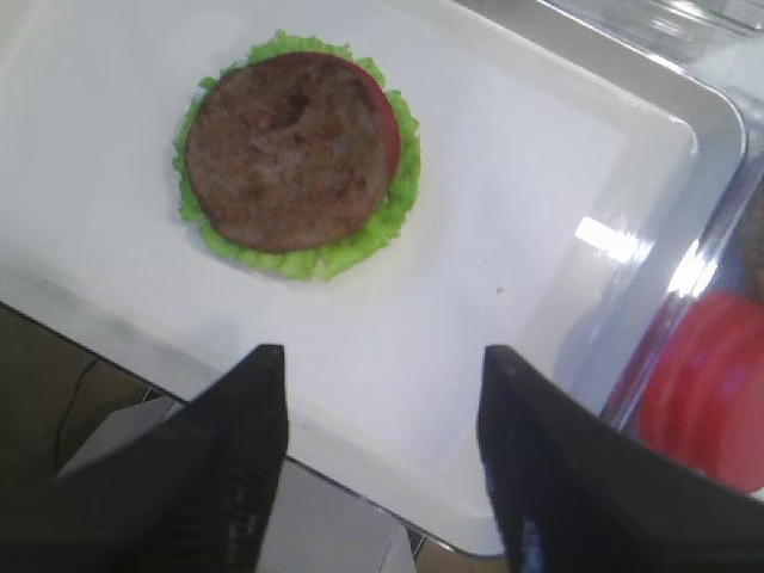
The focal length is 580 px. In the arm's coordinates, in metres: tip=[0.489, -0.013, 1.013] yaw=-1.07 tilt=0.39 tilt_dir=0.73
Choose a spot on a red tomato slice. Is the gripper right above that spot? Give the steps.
Red tomato slice: pixel (709, 309)
Where the gripper would land: (412, 316)
Error right in the picture ≈ 0.128 m
Error up in the picture ≈ 0.009 m
Picture right, in the arm's axes = (cos(yaw), sin(yaw)) = (cos(-1.07), sin(-1.07)) = (0.480, -0.877)
Picture up, in the arm's axes = (-sin(yaw), cos(yaw)) = (0.877, 0.480)
Move = error right × picture right + error up × picture up = 0.128 × (0.480, -0.877) + 0.009 × (0.877, 0.480) = (0.069, -0.108) m
Target = tip + move = (0.489, -0.013) + (0.069, -0.108) = (0.558, -0.121) m
Length of the move = √(0.069² + (-0.108)²) = 0.128 m
Lined up (within 0.02 m)? 0.128 ≥ 0.02, so no
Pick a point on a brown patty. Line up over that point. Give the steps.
Brown patty: pixel (288, 154)
Where the gripper would land: (412, 316)
Error right in the picture ≈ -0.054 m
Error up in the picture ≈ 0.075 m
Picture right, in the arm's axes = (cos(yaw), sin(yaw)) = (cos(-1.07), sin(-1.07)) = (0.480, -0.877)
Picture up, in the arm's axes = (-sin(yaw), cos(yaw)) = (0.877, 0.480)
Move = error right × picture right + error up × picture up = -0.054 × (0.480, -0.877) + 0.075 × (0.877, 0.480) = (0.040, 0.083) m
Target = tip + move = (0.489, -0.013) + (0.040, 0.083) = (0.529, 0.070) m
Length of the move = √(0.040² + 0.083²) = 0.092 m
Lined up to begin with (within 0.02 m)? 0.092 ≥ 0.02, so no
